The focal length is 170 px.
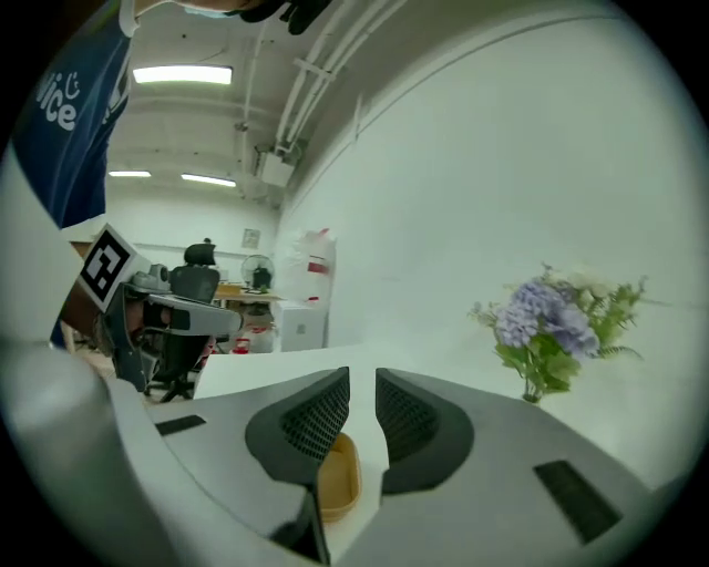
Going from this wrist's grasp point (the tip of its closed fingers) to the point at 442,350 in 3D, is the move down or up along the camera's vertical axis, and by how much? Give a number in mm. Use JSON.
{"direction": "down", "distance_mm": 138}

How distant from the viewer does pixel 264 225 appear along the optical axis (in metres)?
4.692

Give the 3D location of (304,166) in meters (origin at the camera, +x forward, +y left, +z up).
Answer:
(2.629, 0.979, 2.206)

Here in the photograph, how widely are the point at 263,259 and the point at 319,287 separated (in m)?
4.119

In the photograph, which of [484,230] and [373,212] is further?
[373,212]

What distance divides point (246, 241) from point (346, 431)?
5.622 meters

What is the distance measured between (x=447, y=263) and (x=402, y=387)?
470 mm

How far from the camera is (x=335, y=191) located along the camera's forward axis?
1253mm

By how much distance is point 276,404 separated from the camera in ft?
0.191

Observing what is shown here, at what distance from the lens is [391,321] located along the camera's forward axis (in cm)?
63.0

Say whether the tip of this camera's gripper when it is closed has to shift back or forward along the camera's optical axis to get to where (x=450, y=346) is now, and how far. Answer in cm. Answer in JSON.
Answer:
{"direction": "forward", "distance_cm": 32.1}

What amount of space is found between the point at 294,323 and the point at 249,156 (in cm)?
339.8

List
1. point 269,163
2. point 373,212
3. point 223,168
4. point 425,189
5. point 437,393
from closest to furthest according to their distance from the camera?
point 437,393 → point 425,189 → point 373,212 → point 269,163 → point 223,168

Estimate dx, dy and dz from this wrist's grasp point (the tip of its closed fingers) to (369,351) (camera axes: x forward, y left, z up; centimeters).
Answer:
(55.1, -5.7, -21.6)

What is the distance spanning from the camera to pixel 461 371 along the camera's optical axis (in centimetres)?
38.6

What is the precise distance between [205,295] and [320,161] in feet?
6.334

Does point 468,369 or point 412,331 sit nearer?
point 468,369

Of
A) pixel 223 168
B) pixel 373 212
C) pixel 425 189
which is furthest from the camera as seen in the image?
pixel 223 168

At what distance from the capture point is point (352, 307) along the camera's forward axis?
0.867 metres

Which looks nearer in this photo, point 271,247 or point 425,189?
point 425,189

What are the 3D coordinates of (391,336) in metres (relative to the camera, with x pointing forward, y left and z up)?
(0.619, -0.132, -0.193)

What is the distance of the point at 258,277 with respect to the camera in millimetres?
4186

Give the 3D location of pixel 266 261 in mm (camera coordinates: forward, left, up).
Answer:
(4343, 2549, 676)

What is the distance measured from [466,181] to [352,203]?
2.319 ft

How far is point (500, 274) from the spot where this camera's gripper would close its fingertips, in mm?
434

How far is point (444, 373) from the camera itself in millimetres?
425

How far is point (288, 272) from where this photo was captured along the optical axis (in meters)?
1.027
